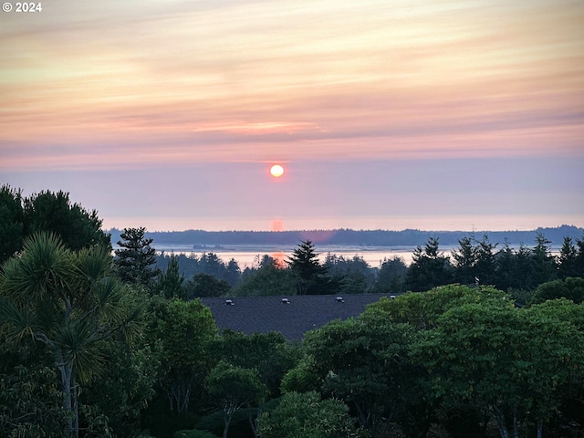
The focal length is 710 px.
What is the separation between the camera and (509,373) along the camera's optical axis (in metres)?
22.7

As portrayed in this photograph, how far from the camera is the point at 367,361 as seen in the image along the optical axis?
23.9 m

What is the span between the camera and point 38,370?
19.4 m

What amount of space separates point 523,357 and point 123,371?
41.7ft

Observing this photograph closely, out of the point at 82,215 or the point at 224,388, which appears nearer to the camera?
the point at 224,388

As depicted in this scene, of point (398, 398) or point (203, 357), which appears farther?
point (203, 357)

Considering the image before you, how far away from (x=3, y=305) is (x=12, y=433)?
128 inches

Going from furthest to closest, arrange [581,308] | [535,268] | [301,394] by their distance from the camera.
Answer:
1. [535,268]
2. [581,308]
3. [301,394]

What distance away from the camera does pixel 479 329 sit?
23219mm

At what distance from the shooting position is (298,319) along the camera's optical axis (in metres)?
42.6

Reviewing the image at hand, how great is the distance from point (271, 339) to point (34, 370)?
1138 cm

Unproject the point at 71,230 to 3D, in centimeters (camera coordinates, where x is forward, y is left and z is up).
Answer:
(3083, 951, -49)

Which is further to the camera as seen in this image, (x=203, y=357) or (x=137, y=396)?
(x=203, y=357)

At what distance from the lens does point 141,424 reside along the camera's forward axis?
27.6 meters

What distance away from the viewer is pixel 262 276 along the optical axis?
72125 millimetres

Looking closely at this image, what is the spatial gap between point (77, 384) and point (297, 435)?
637 cm

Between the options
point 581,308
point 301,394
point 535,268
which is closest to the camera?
point 301,394

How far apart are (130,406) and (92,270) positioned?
17.0 feet

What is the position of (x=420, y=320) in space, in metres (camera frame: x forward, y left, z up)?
(30.12, -5.40, -4.29)

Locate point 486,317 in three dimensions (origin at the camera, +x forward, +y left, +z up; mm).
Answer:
(23766, -6478, -3262)

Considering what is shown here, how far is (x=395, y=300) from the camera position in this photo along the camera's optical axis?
30.5 m

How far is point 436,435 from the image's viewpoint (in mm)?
28844

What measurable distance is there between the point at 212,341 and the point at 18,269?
11.9 meters
